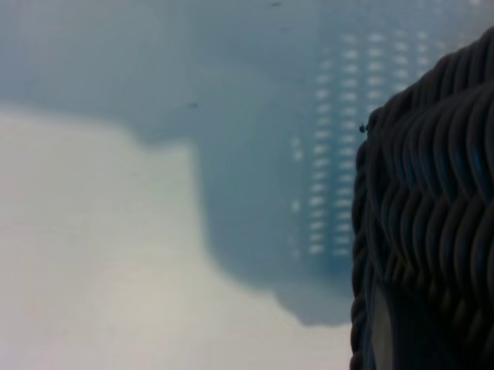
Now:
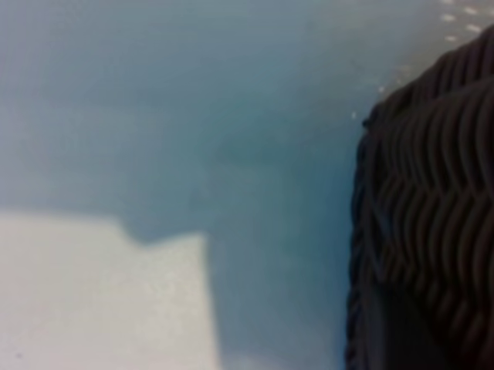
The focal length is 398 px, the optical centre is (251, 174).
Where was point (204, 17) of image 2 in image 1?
out of view
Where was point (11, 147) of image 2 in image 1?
out of view
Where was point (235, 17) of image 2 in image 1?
out of view
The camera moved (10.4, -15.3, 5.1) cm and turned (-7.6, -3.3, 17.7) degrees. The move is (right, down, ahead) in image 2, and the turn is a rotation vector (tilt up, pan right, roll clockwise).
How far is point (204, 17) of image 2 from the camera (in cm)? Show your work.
Match in image 1: out of view, so can't triangulate
Estimated depth ≈ 11.6 cm
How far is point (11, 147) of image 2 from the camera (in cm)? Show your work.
Match in image 1: out of view, so can't triangulate
Estimated depth ≈ 10.7 cm
